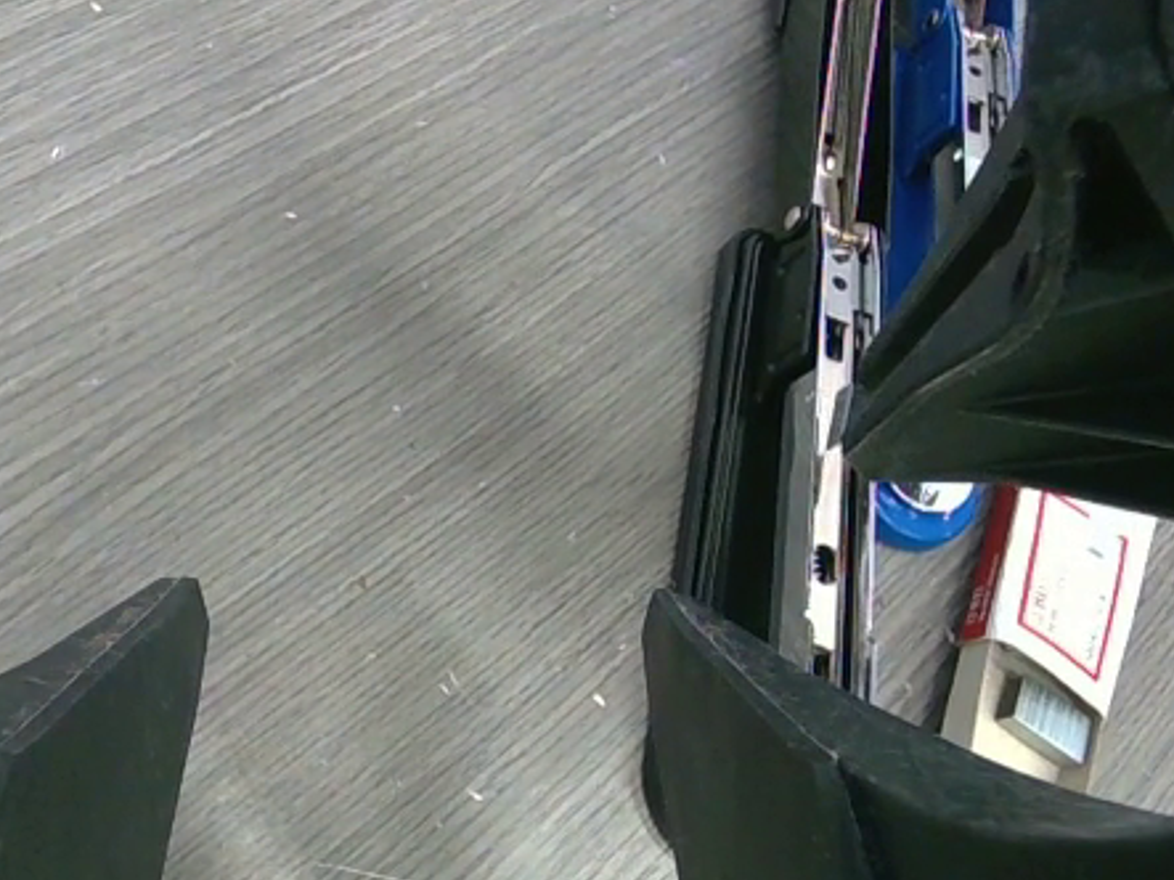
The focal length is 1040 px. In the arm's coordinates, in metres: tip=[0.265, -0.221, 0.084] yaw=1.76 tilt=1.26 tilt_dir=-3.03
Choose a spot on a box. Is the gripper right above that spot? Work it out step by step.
Box: at (1061, 563)
Spot straight below the gripper: (344, 690)
Gap right in the picture ~ 0.172 m
Gap up in the picture ~ 0.036 m
Picture right, in the arm's axes = (cos(yaw), sin(yaw)) = (cos(1.76), sin(1.76)) = (-0.188, 0.982)
Picture up, in the arm's axes = (-sin(yaw), cos(yaw)) = (-0.982, -0.188)
Move = gap right * picture right + gap up * picture up = 0.172 * (-0.188, 0.982) + 0.036 * (-0.982, -0.188) = (-0.068, 0.162) m
New position = tip + move = (0.265, -0.221) + (-0.068, 0.162) = (0.197, -0.059) m
Length of the move = sqrt((-0.068)**2 + 0.162**2) = 0.176 m
Lined up (within 0.02 m)? 0.176 >= 0.02, so no
